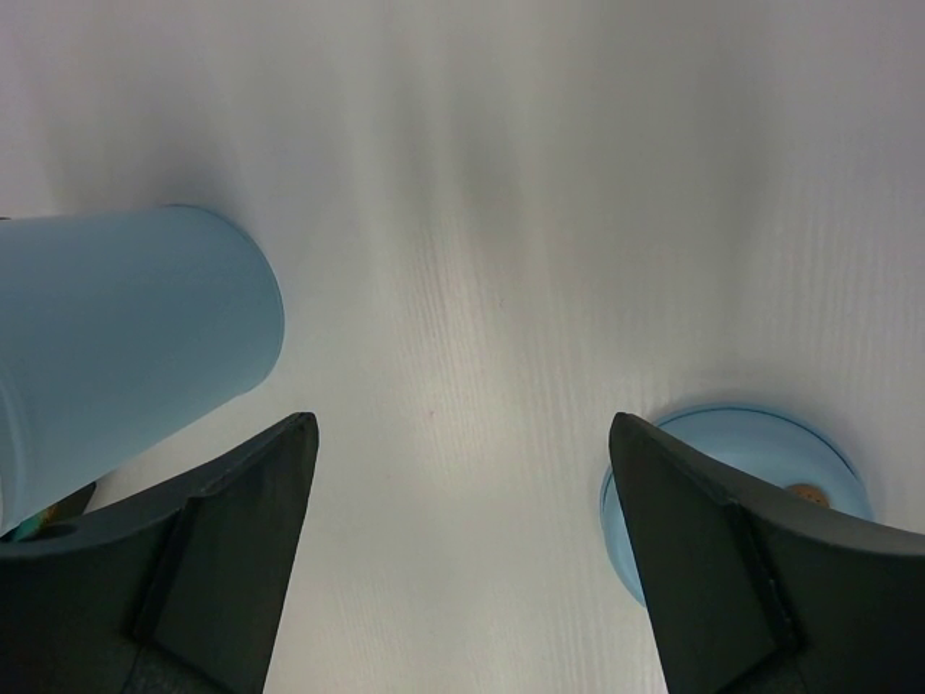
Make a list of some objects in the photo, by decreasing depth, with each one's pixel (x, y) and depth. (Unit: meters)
- light blue plate: [781, 450], 0.220 m
- light blue cup: [119, 331], 0.196 m

